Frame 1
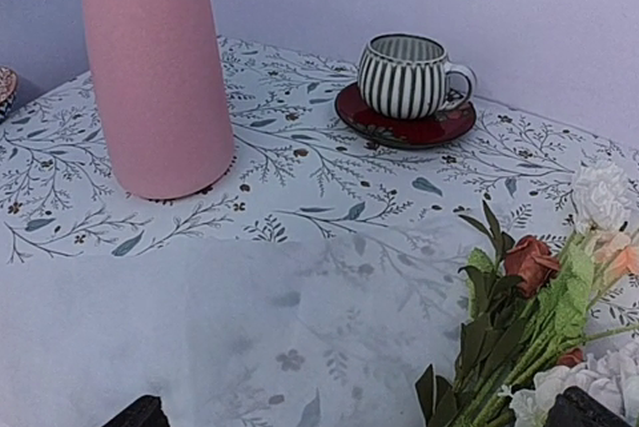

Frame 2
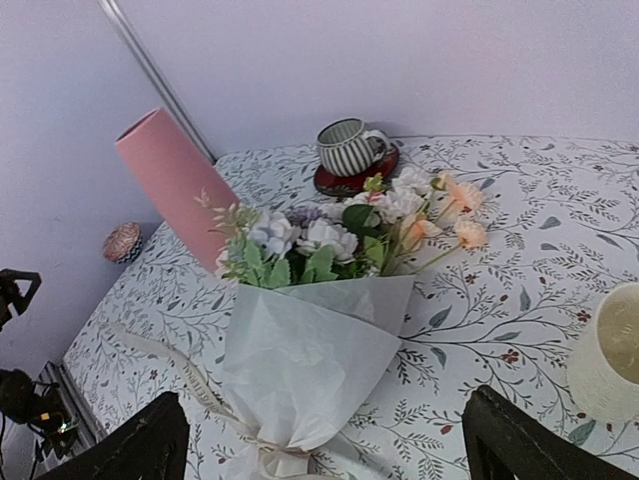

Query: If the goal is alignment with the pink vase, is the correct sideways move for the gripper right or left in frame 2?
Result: left
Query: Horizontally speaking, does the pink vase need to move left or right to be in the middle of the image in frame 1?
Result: right
